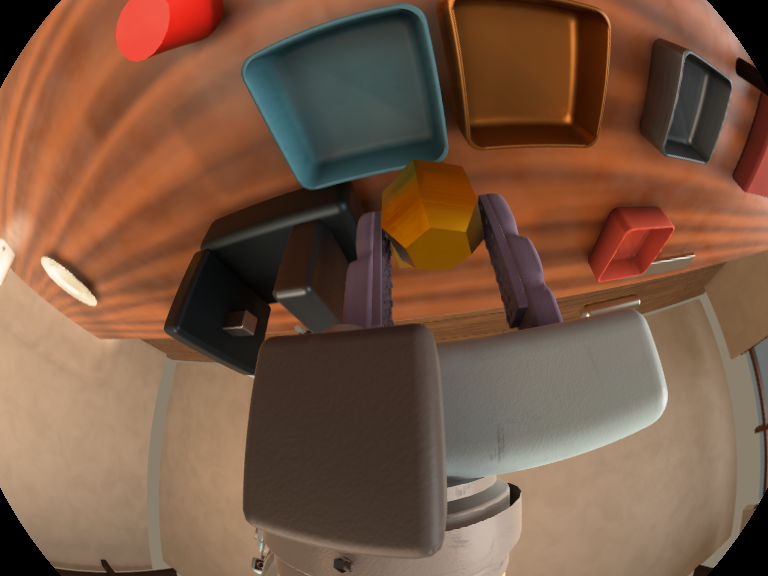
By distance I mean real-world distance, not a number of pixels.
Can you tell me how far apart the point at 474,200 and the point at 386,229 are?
0.110ft

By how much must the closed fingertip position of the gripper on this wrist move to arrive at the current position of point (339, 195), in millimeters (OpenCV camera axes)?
(-30, -29, 42)

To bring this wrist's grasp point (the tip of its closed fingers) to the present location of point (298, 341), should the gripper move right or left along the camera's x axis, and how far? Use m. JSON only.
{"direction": "left", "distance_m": 0.016}

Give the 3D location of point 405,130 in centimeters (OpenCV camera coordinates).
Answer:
(1.4, -9.9, 14.3)

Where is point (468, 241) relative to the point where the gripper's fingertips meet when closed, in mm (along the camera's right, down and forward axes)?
(28, 13, -28)

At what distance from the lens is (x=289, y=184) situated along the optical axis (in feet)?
0.586

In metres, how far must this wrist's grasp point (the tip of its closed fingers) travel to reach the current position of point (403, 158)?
0.053

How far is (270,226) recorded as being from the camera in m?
0.164

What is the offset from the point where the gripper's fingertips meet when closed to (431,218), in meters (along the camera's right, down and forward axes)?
(0.014, 0.007, -0.033)

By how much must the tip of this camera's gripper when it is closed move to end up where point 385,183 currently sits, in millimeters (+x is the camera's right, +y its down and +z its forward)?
(-1, -47, 66)

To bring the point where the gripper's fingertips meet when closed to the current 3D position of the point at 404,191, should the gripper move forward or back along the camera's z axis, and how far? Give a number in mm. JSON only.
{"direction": "back", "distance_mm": 25}

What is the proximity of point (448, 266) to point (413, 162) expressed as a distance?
43 millimetres

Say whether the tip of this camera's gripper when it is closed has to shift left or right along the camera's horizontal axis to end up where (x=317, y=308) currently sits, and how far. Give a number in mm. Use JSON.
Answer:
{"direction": "left", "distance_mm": 39}

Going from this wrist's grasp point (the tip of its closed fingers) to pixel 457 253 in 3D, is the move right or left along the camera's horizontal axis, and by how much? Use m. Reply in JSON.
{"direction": "right", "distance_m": 0.025}

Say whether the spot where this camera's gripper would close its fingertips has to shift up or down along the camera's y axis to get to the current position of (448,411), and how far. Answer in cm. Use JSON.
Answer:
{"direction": "down", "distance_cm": 5.5}

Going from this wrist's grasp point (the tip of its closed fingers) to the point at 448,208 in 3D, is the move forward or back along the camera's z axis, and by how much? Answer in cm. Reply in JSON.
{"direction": "back", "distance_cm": 3.2}

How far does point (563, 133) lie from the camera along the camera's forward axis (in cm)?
11.8

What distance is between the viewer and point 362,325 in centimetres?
7.9

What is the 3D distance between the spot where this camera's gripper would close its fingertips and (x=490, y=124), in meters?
0.101
